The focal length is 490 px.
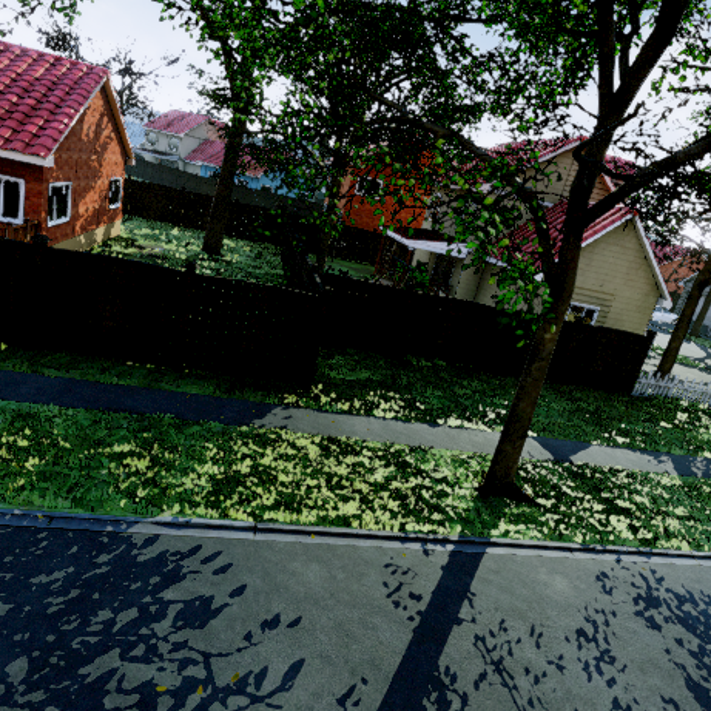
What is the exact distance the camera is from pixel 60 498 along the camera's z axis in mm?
7111

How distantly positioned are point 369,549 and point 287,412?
13.8 ft

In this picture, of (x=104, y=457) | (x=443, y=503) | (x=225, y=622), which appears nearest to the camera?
(x=225, y=622)

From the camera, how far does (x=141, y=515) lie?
289 inches

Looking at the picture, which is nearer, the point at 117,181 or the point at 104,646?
the point at 104,646

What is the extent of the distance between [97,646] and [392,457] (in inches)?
244

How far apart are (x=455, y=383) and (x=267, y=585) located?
9.80 meters

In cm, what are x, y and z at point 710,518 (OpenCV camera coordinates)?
(793, 365, 1106)

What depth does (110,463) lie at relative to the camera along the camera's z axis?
8.13 meters

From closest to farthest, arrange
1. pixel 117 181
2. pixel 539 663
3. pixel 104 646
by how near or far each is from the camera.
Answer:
pixel 104 646 → pixel 539 663 → pixel 117 181

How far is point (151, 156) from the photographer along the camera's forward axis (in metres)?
70.1

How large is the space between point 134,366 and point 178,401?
188cm

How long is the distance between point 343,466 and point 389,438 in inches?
71.2

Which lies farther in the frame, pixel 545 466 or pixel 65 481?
pixel 545 466

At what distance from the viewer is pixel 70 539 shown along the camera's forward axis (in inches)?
262

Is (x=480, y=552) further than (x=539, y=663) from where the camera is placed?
Yes

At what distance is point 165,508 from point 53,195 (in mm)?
13783

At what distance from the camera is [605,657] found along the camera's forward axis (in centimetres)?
677

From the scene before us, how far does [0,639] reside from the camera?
5.21m

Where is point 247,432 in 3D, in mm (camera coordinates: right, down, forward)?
(-2173, 1549, 9990)

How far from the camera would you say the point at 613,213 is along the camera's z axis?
20206 mm

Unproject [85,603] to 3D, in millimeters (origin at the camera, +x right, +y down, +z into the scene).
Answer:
(-3130, 2878, 5803)

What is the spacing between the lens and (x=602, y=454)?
1295 centimetres
